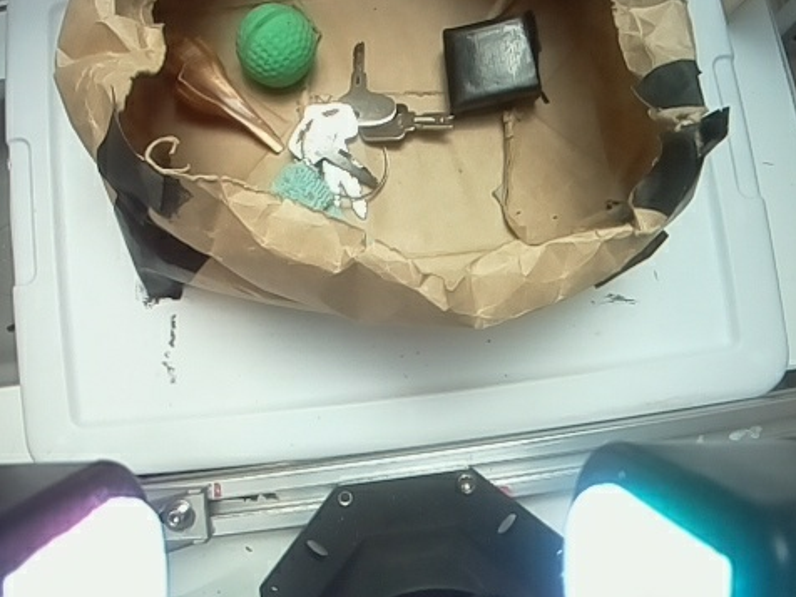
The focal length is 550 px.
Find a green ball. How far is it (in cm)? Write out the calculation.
Location: (276, 34)
Edge pixels: (267, 86), (283, 6)
Size in pixels = √((283 − 267)² + (86 − 6)²) = 82 px
Actual size ≈ 4.0 cm
Depth = focal length × actual size / size in pixels = 550 × 4.0 / 82 = 26.8 cm
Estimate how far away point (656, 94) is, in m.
0.194
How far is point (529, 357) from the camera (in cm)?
29.4
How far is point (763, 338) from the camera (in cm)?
29.4
